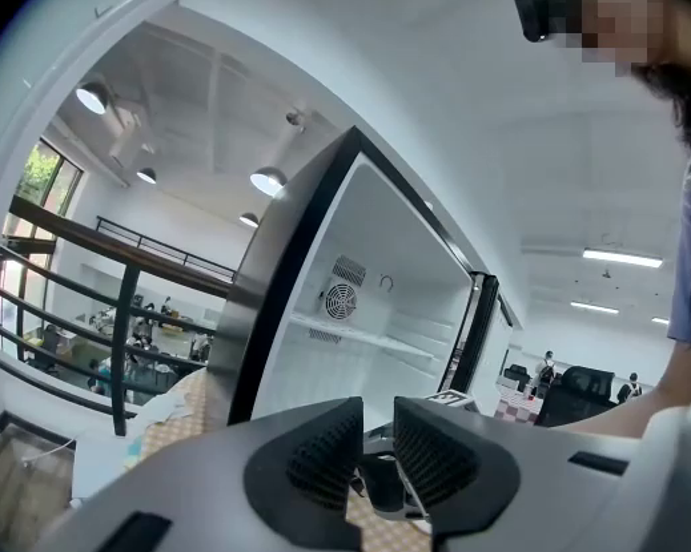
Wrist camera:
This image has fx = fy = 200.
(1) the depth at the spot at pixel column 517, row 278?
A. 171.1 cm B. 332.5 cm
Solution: B.
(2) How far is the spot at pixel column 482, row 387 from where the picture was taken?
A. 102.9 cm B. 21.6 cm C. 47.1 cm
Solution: C.
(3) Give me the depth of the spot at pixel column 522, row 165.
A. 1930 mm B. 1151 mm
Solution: A.
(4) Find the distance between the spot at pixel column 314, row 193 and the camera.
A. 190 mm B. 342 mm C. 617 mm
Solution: A.
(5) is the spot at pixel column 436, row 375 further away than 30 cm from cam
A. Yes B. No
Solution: A.
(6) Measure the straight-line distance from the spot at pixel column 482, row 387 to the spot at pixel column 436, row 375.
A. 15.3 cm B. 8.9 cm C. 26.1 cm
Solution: C.
